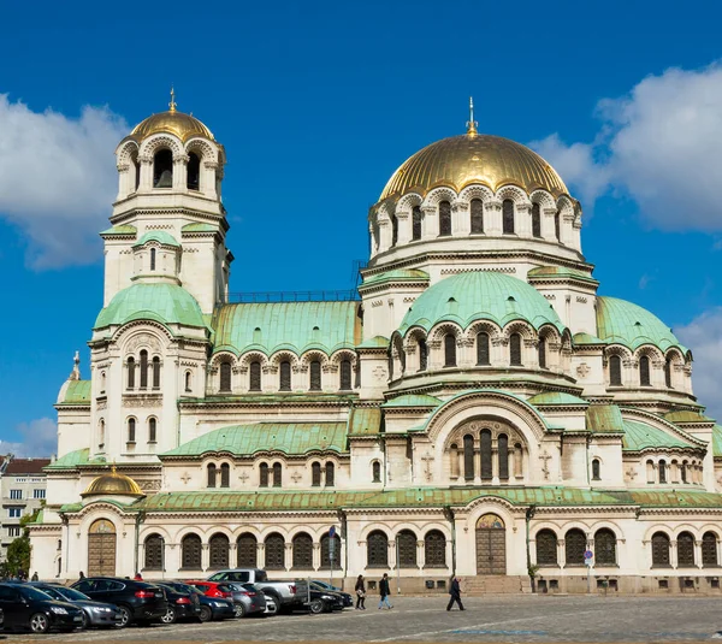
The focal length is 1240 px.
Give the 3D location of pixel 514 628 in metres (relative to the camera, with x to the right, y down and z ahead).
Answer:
(4.51, 9.01, 36.41)

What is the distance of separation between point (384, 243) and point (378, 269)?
6.11 feet

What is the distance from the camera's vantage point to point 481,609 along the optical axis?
155 ft

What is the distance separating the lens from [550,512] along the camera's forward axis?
64.1m

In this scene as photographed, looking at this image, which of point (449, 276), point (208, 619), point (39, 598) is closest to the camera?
point (39, 598)

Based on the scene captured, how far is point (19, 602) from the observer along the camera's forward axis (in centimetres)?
3506

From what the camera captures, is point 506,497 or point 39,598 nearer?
point 39,598

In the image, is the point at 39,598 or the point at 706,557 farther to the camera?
the point at 706,557

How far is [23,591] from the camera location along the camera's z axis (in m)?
35.5

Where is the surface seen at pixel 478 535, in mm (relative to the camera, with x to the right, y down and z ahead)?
(6053, 10989, 63938)

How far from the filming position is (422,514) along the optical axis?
212 ft

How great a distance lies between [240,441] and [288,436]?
2.80m

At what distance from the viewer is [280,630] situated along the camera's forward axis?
1464 inches

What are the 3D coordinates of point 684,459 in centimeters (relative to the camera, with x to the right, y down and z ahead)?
(1830, 777, 7019)

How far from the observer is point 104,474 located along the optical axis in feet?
230

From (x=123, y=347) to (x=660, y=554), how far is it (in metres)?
32.9

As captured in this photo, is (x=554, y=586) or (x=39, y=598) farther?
(x=554, y=586)

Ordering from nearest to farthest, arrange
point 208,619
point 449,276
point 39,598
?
point 39,598 < point 208,619 < point 449,276

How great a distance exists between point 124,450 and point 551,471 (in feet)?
82.6

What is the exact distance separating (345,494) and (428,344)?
9476 millimetres

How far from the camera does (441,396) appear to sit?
68.3 metres

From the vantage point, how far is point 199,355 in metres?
75.5

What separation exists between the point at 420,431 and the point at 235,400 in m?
14.4
